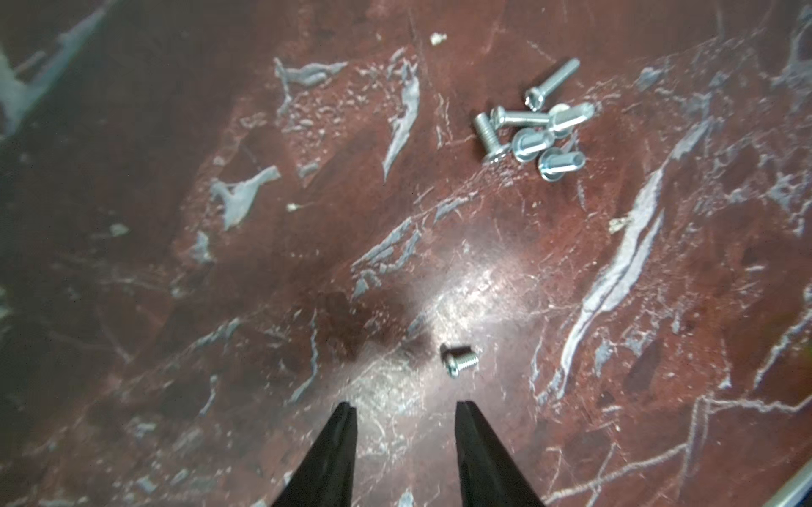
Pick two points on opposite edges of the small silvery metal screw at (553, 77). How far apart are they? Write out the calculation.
Real size ~ 2.3 cm
Edges: (527, 107), (571, 59)
Apparent size = sqrt((571 - 527)**2 + (107 - 59)**2) = 65 px
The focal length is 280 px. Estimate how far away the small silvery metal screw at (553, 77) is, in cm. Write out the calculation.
Depth = focal length * real size / apparent size = 280 * 2.3 / 65 = 9.9 cm
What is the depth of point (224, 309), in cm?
10.4
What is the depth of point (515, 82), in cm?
10.5
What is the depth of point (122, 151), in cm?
9.1
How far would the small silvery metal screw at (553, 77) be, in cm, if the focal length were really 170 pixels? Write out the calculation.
Depth = focal length * real size / apparent size = 170 * 2.3 / 65 = 6.0 cm
